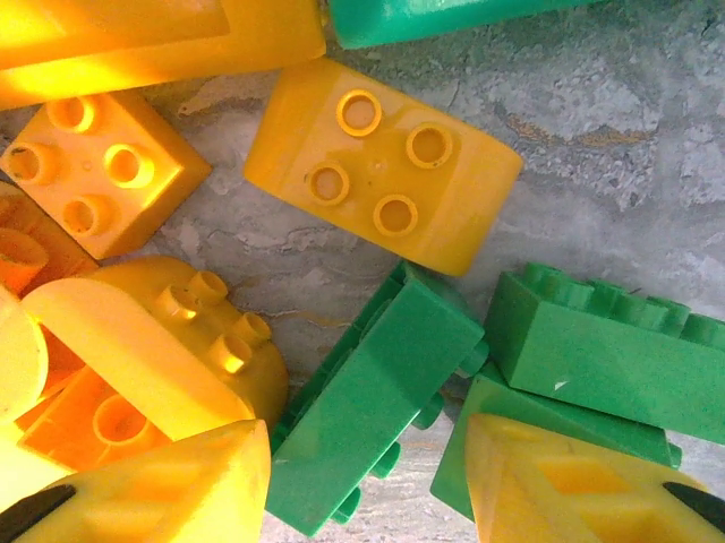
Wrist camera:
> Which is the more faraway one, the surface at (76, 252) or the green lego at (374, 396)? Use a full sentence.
Of the surface at (76, 252) and the green lego at (374, 396), the one with the larger depth is the surface at (76, 252).
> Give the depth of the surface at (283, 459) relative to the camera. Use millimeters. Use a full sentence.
The surface at (283, 459) has a depth from the camera of 98 millimeters.
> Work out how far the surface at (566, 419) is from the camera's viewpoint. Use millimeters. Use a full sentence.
From the lens, the surface at (566, 419) is about 89 millimeters away.
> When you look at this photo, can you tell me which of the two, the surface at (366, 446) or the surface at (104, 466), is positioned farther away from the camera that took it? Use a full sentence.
For the surface at (366, 446) versus the surface at (104, 466), the deeper object is the surface at (366, 446).
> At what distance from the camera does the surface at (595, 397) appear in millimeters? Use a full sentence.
The surface at (595, 397) has a depth from the camera of 90 millimeters.
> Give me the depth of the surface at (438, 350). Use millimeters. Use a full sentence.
As far as I can tell, the surface at (438, 350) is 90 millimeters from the camera.
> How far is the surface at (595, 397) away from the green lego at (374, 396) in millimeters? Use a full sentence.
Between the surface at (595, 397) and the green lego at (374, 396), the distance is 45 millimeters.
